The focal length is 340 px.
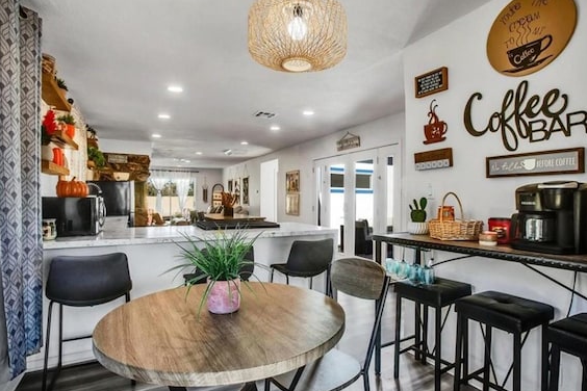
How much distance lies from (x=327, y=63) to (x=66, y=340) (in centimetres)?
242

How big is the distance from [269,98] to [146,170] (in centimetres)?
441

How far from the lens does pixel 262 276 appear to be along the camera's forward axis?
3.37 meters

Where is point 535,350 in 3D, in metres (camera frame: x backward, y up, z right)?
(-1.94, -0.93, 1.45)

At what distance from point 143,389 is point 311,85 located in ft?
10.6

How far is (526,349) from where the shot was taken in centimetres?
199

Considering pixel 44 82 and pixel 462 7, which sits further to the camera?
pixel 44 82

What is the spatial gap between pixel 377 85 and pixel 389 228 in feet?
7.74

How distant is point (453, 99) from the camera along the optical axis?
2.48 m

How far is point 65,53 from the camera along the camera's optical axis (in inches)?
123

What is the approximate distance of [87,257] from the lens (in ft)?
7.38

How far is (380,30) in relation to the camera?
2597mm

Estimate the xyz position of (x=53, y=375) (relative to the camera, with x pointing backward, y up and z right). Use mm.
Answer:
(-2342, -1233, -1632)

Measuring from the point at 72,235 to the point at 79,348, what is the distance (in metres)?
0.88

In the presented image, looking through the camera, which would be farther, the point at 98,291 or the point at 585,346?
the point at 98,291

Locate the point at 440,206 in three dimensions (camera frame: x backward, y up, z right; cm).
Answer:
(-250, -8, 111)

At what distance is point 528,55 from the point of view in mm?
2018

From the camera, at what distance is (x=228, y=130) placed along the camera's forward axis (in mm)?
6343

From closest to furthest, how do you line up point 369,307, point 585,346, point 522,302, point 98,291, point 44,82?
1. point 585,346
2. point 522,302
3. point 98,291
4. point 44,82
5. point 369,307

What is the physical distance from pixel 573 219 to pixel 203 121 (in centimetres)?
512

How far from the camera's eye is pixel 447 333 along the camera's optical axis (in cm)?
250

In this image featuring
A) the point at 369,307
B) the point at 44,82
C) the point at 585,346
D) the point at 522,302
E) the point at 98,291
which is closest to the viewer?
the point at 585,346

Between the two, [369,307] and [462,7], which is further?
[369,307]
